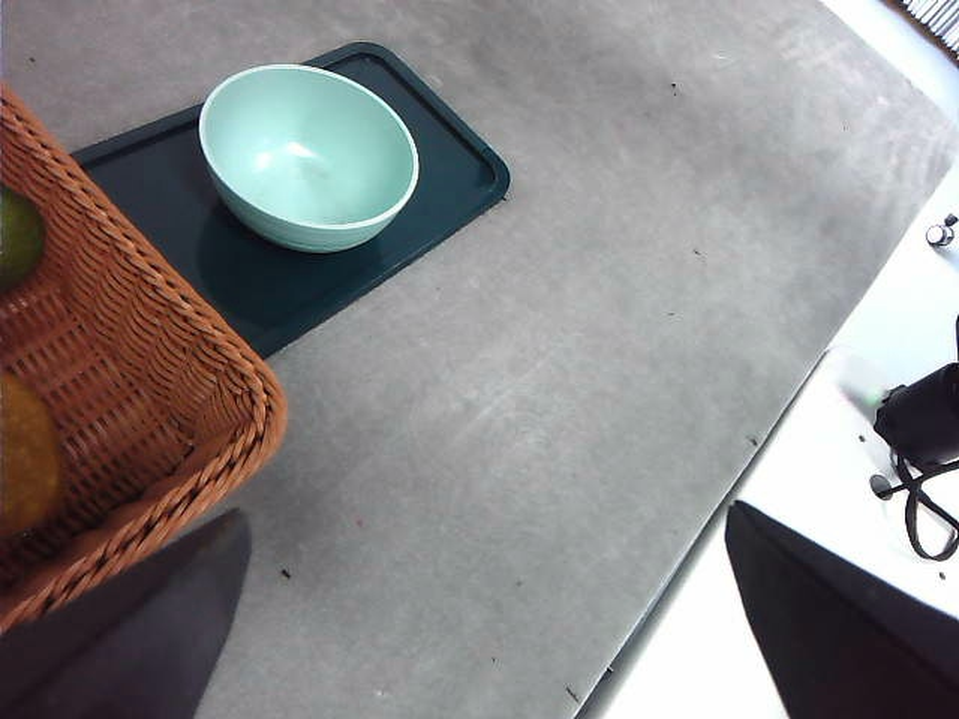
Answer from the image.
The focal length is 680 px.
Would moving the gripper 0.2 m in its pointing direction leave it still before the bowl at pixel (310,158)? yep
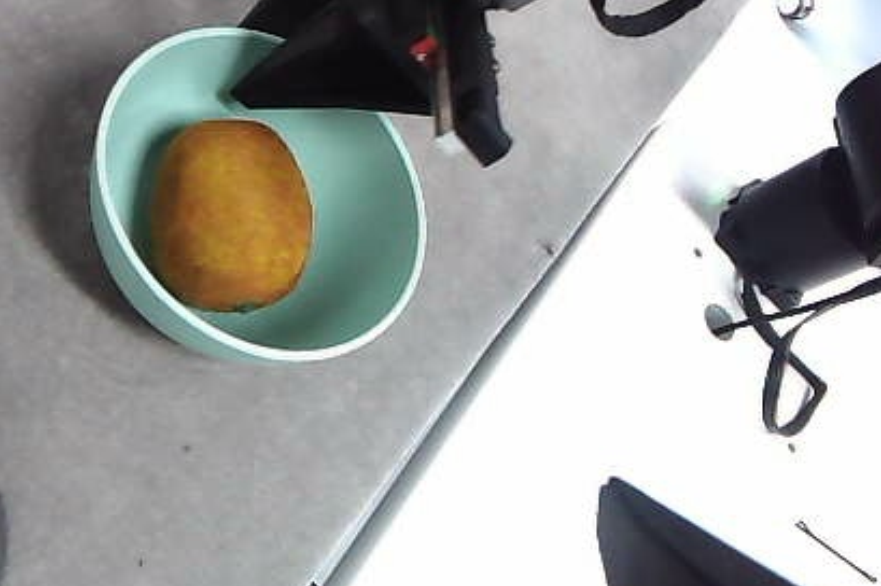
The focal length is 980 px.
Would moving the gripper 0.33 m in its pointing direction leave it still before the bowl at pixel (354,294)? nope
